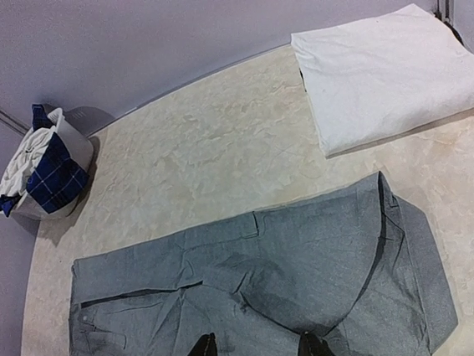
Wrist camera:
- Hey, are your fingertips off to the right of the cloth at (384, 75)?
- No.
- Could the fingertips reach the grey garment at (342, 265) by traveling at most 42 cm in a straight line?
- Yes.
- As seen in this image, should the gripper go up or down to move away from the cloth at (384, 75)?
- Down.
